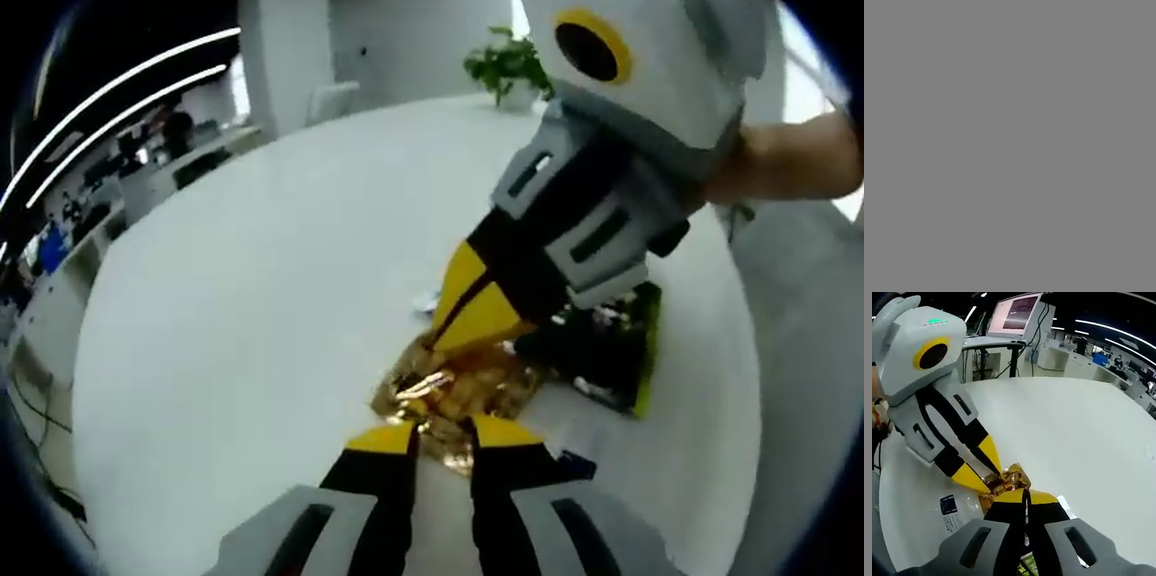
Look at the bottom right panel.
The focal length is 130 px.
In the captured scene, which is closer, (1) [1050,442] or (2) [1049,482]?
(2) [1049,482]

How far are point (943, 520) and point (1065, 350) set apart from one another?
11.203 ft

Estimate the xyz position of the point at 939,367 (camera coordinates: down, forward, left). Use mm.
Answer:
(-52, 77, 61)

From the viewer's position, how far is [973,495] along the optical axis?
13.1 centimetres

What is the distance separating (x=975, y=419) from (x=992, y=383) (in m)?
0.272

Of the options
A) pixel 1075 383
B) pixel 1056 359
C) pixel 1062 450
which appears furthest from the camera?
pixel 1056 359

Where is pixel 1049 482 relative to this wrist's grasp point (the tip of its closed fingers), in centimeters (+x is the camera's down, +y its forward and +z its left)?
(0.8, 2.5, -2.1)

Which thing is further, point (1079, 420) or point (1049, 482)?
point (1079, 420)

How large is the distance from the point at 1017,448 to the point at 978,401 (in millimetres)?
157

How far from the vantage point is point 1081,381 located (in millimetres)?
524

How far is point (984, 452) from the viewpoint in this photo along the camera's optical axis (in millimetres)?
130

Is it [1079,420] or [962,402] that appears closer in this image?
[962,402]

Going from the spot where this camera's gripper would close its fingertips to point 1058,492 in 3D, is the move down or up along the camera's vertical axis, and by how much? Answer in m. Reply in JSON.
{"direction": "down", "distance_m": 0.019}

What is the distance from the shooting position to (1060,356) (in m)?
2.837

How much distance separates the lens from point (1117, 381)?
1883 millimetres

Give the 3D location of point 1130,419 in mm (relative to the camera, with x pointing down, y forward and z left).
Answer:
(-58, 320, -441)

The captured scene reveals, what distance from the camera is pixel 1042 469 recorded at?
6.54 inches

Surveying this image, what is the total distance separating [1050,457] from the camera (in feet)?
0.596

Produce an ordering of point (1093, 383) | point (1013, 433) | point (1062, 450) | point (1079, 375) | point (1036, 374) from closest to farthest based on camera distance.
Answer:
1. point (1062, 450)
2. point (1013, 433)
3. point (1093, 383)
4. point (1079, 375)
5. point (1036, 374)

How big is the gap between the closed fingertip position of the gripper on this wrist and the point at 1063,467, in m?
0.065

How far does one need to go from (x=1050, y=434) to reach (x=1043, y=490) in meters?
0.108

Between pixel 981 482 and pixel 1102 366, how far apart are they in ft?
8.529

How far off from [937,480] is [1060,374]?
11.840ft

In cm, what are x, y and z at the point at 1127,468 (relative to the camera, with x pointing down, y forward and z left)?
(7.0, 16.5, -22.1)

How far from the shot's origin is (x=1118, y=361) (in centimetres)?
289.8

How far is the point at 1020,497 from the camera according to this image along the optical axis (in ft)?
0.294

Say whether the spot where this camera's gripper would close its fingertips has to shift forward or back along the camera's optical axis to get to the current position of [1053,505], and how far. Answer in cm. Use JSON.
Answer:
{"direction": "back", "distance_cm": 5.1}
